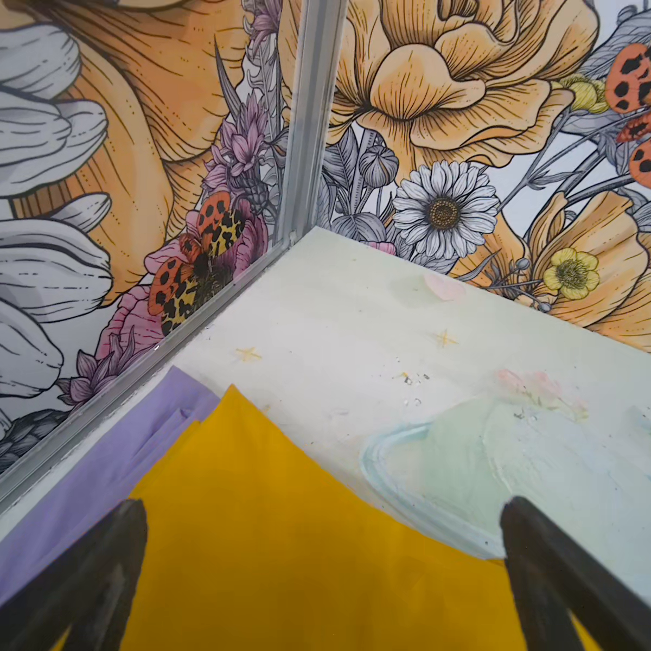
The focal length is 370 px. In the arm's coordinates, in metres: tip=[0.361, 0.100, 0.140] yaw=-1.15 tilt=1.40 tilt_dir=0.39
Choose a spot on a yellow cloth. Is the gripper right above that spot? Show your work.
Yellow cloth: at (279, 563)
Spot straight below the gripper: (290, 620)
Offset right in the picture ≈ -0.006 m
Offset up in the picture ≈ 0.017 m
Picture right, in the arm's axes = (cos(yaw), sin(yaw)) = (cos(-1.15), sin(-1.15)) = (0.408, -0.913)
Picture up, in the arm's axes = (-sin(yaw), cos(yaw)) = (0.913, 0.408)
Move = offset right * picture right + offset up * picture up = -0.006 * (0.408, -0.913) + 0.017 * (0.913, 0.408) = (0.013, 0.012) m
Goal = tip + move = (0.361, 0.100) + (0.013, 0.012) = (0.374, 0.112) m
Distance to move = sqrt(0.013^2 + 0.012^2) = 0.018 m
Lined up (within 0.02 m)? 0.018 < 0.02, so yes
